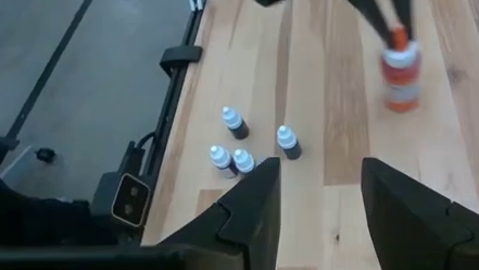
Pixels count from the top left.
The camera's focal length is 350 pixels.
> Please find the distance between the orange bottle seen at (401, 59) and the gripper's fingertips.
20.4 centimetres.
> How deep is the small bottle seen at (235, 122) relative to the fingertips, in the gripper's pointing direction?
24.6 centimetres.
> Camera view: the small bottle seen at (235, 122) left or right of the gripper?
Left.
